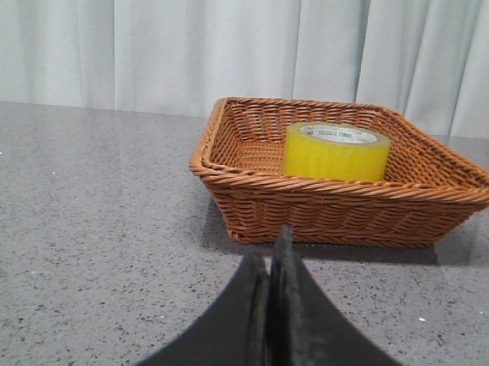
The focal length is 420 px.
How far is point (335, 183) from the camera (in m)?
0.293
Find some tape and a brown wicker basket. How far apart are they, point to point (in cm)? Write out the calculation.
Tape: pixel (321, 149), depth ≈ 40.7 cm
Brown wicker basket: pixel (432, 189), depth ≈ 29.9 cm
Difference in the image plane ≈ 7.6 cm
Depth difference = 40.7 - 29.9 = 10.8 cm
Total distance = sqrt(difference in the image plane^2 + depth difference^2) = sqrt(7.6^2 + 10.8^2) = 13.2 cm
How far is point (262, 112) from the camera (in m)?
0.598
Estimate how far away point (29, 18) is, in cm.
70.4
